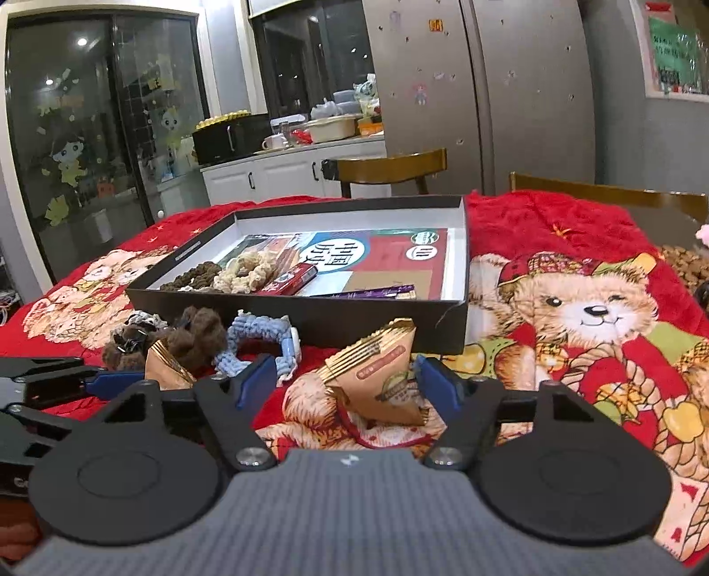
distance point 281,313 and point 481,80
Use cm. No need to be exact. 129 cm
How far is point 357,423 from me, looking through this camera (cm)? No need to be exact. 16 cm
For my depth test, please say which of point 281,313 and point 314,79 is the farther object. point 314,79
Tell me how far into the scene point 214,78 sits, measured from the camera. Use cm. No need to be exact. 207 cm
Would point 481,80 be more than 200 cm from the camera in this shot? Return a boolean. false
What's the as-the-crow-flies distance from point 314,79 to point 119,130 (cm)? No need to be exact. 136 cm
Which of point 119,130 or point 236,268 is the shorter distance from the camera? point 236,268
